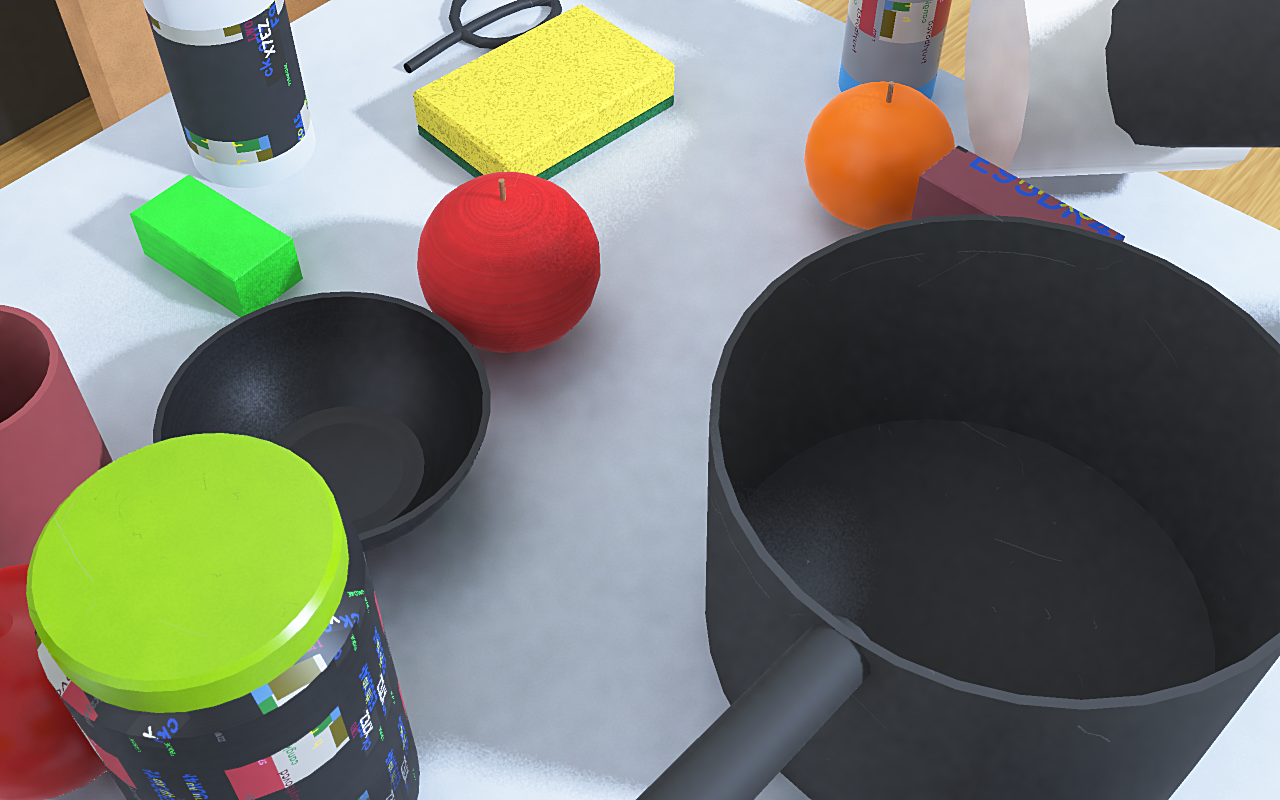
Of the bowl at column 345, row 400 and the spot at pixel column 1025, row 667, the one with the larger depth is the bowl at column 345, row 400.
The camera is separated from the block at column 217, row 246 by 24.7 inches.
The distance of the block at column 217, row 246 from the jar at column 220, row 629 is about 12.3 inches.
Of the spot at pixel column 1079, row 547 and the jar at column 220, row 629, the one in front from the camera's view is the jar at column 220, row 629.
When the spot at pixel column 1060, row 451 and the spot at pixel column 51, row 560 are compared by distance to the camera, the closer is the spot at pixel column 51, row 560.
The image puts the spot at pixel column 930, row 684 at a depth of 15.4 inches.
